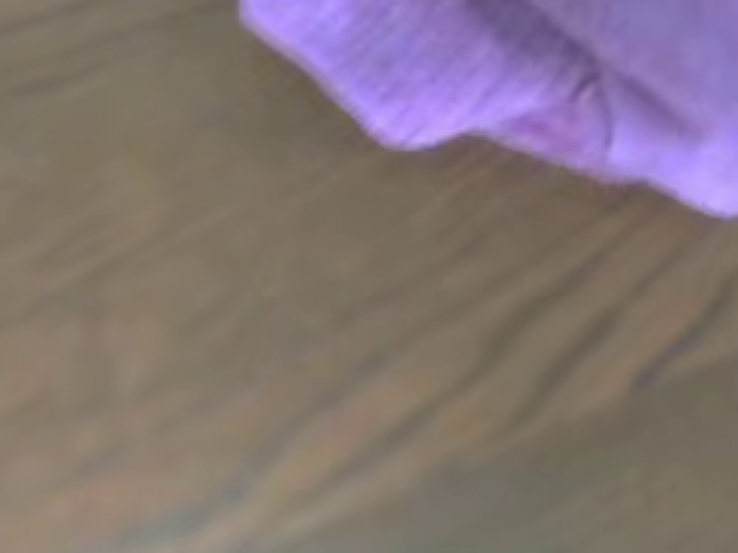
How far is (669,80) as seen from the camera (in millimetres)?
301

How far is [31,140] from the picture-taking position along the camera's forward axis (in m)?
0.373

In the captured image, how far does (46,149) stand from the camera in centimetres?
37.2

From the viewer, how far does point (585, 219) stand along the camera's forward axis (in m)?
0.352

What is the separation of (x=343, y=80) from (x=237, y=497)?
0.148 m

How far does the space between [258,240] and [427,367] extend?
77 millimetres

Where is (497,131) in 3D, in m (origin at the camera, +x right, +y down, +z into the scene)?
(0.047, -0.052, 0.349)

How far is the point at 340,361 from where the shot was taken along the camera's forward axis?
35.1cm

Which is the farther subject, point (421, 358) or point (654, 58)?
point (421, 358)

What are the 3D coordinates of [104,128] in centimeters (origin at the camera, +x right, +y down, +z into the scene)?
(-9.8, -5.6, 37.2)

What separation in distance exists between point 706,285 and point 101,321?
0.218 meters

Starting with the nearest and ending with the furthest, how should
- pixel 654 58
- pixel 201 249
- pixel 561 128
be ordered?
pixel 654 58 → pixel 561 128 → pixel 201 249

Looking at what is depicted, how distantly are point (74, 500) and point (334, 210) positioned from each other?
0.448 feet

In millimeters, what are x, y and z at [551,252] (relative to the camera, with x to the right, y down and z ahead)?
(67, -9, 351)

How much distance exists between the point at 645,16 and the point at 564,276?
0.314 feet

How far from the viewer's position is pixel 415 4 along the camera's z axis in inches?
12.96

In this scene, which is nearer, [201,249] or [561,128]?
[561,128]

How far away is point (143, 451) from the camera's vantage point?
0.351 meters

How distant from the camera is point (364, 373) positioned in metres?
0.349

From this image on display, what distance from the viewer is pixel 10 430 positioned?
0.355 metres

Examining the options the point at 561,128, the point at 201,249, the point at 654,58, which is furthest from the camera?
the point at 201,249

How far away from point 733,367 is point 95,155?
0.245 metres

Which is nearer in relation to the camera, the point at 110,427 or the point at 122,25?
the point at 110,427
